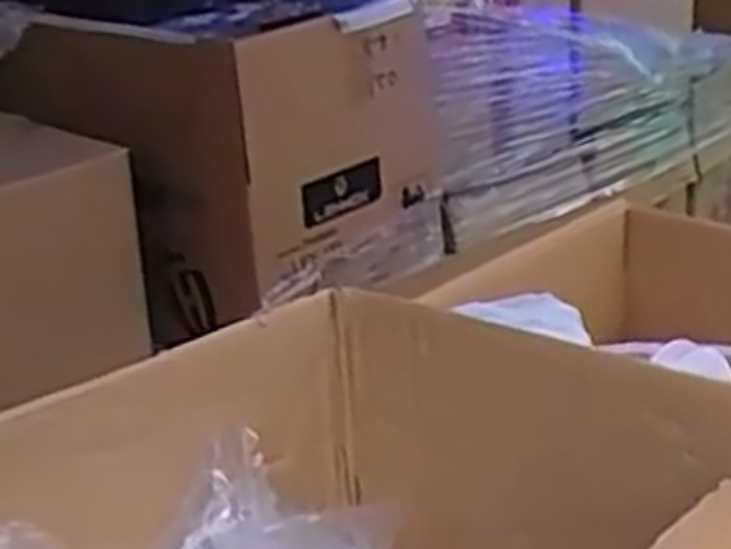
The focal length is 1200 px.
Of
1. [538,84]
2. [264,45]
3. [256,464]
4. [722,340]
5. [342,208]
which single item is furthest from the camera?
[538,84]

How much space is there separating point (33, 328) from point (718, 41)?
5.034 feet

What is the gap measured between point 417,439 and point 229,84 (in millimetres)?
698

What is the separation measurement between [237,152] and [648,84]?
96.3 centimetres

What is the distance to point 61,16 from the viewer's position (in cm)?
154.8

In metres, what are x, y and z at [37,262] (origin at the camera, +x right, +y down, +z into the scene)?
(-0.358, -0.013, 1.327)

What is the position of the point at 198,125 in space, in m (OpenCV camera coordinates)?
(-0.199, -0.178, 1.437)

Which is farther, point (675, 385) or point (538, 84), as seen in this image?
point (538, 84)

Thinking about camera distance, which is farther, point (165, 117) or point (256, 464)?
point (165, 117)

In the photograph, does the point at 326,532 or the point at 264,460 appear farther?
the point at 264,460

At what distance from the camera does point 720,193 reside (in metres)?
2.482

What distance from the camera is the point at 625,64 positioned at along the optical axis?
198.7 cm

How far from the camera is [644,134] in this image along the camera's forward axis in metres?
2.165

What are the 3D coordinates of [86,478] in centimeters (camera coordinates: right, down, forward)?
(-16.1, 11.7, 70.5)

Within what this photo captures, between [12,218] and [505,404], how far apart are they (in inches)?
29.72

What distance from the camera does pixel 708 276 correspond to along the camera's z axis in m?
1.094

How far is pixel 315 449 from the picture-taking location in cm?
84.3

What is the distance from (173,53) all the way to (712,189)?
142.0cm

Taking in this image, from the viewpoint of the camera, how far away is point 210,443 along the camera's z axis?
29.60 inches

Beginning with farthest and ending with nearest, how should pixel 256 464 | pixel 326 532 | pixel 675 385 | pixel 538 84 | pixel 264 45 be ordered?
pixel 538 84 → pixel 264 45 → pixel 256 464 → pixel 326 532 → pixel 675 385

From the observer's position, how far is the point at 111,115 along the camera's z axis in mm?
1503

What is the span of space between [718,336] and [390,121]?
56.3 cm

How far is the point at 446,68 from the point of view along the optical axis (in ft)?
5.669
